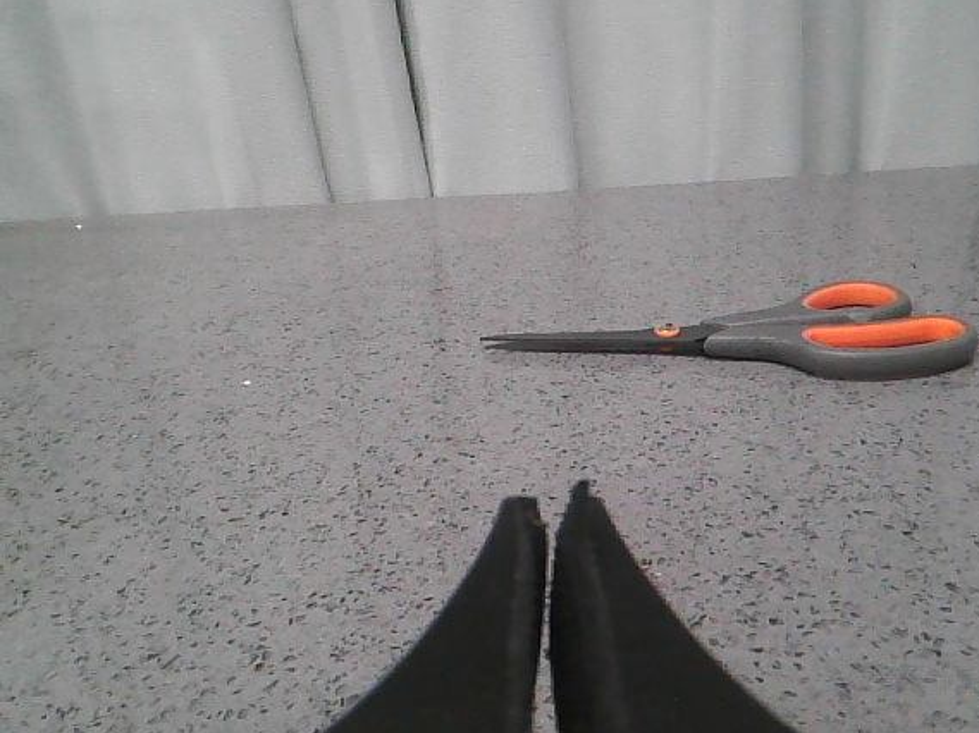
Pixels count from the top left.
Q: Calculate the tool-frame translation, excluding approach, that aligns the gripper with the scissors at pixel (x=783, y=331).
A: right by 9.9 centimetres, down by 5.7 centimetres
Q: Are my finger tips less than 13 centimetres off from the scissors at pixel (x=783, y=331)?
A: nope
